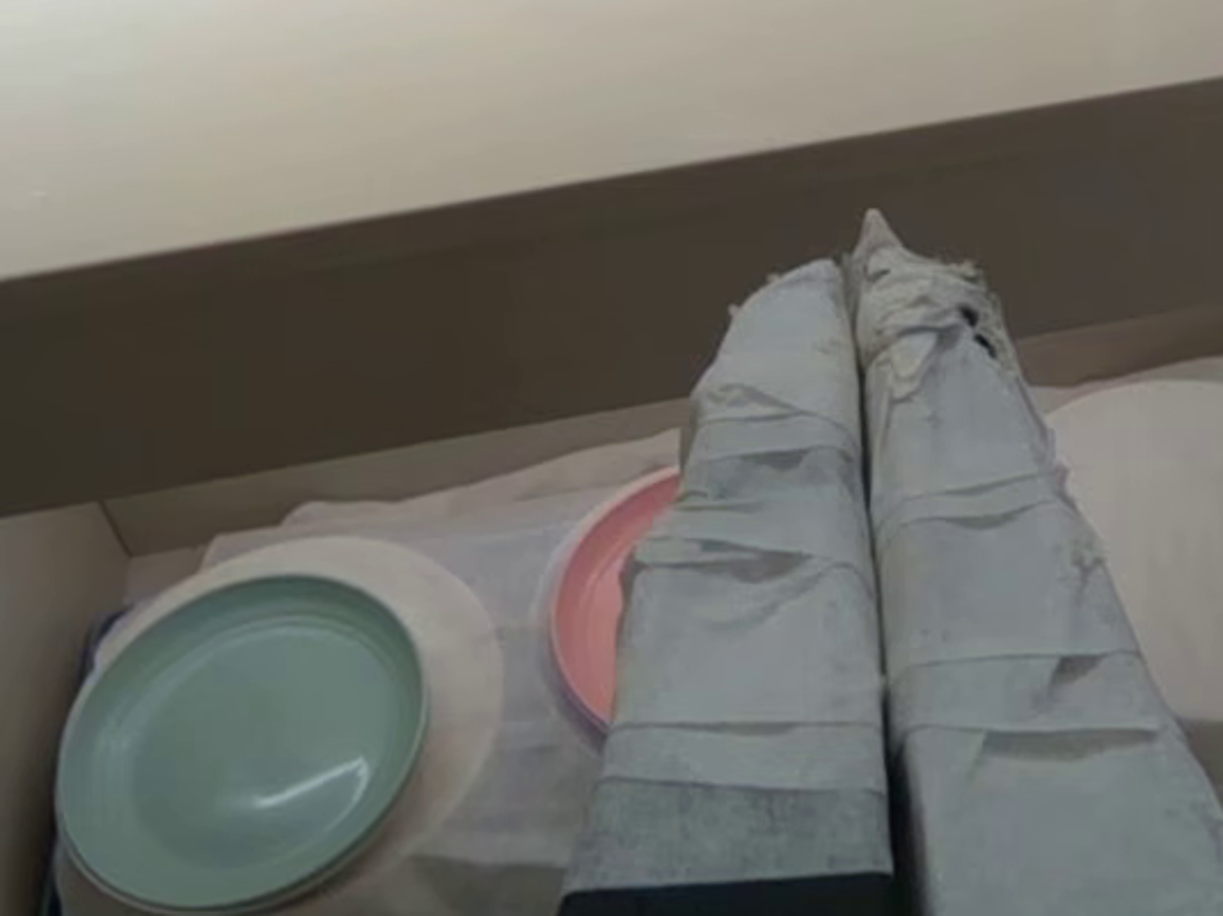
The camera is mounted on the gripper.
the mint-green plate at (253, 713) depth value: 76.6 centimeters
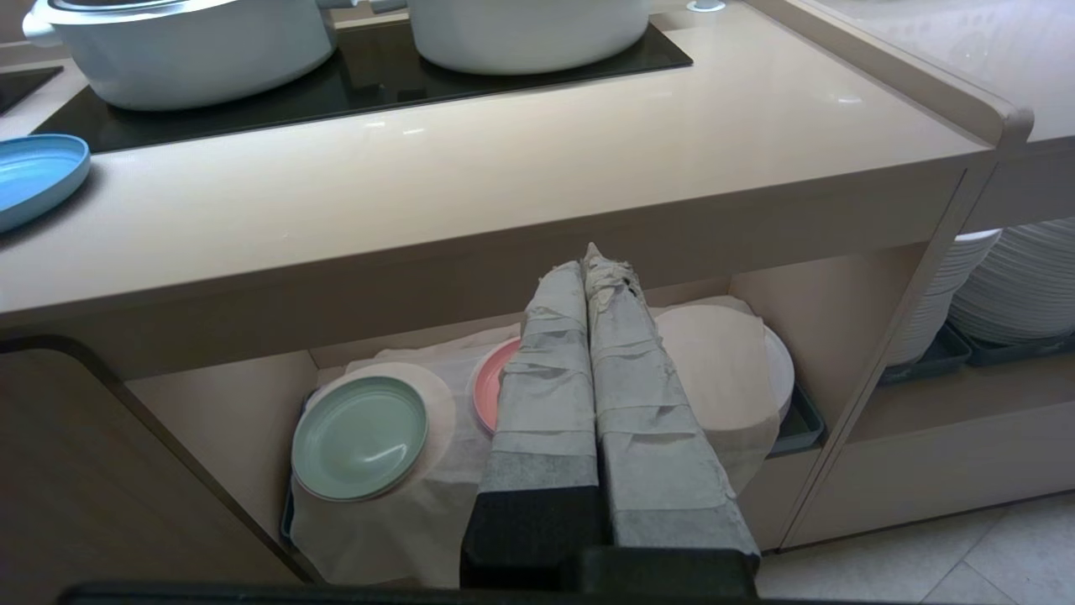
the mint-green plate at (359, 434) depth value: 76.0 centimeters
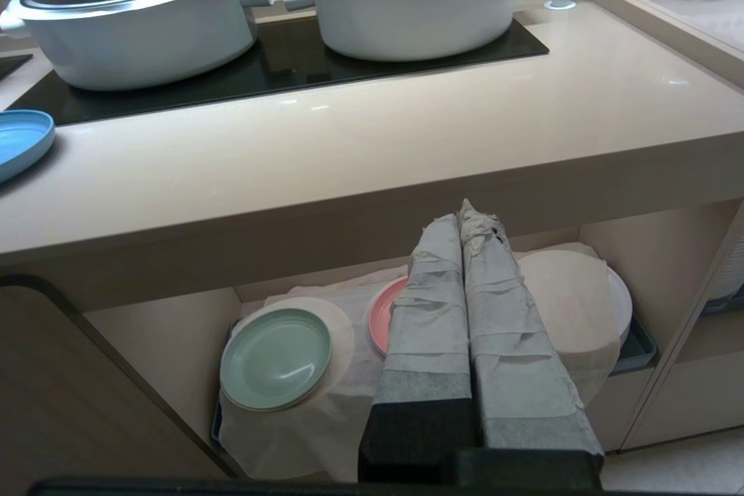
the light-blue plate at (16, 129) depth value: 55.5 centimeters
